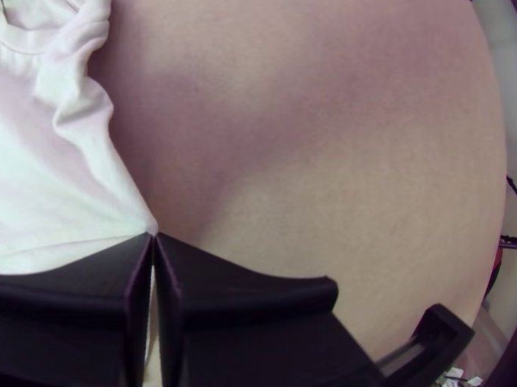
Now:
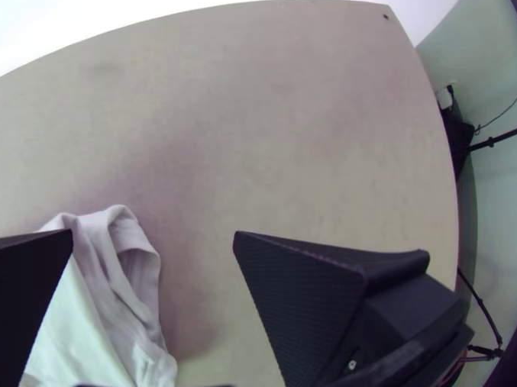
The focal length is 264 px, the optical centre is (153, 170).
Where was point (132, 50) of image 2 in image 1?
out of view
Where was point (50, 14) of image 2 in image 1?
out of view
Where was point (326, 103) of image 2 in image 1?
out of view
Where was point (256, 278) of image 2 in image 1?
on the gripper
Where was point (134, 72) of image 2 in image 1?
out of view
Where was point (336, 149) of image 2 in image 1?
out of view
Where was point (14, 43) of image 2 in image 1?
out of view
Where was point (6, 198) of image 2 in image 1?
out of view
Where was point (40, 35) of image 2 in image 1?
out of view
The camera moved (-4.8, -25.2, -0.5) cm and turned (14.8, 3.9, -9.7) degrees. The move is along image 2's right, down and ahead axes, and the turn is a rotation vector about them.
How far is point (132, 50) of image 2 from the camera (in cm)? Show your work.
In image 1: out of view, so can't triangulate
Depth by eye ≈ 20.1 cm
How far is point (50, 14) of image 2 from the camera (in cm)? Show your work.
In image 1: out of view, so can't triangulate
Depth by eye ≈ 21.1 cm
